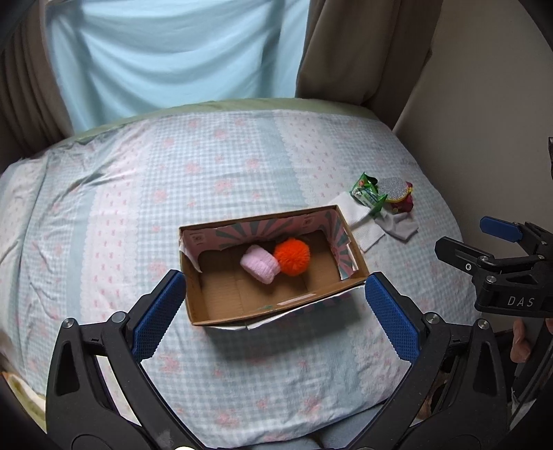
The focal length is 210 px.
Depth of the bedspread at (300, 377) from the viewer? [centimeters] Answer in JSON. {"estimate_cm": 31.6}
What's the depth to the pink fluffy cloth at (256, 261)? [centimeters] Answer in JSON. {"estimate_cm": 39.5}
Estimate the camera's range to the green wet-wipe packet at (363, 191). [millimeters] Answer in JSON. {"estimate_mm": 533}
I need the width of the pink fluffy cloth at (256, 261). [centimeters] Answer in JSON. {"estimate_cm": 7.4}
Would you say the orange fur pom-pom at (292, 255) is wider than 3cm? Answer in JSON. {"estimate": true}
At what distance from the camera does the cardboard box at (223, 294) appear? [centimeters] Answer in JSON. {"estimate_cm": 39.1}
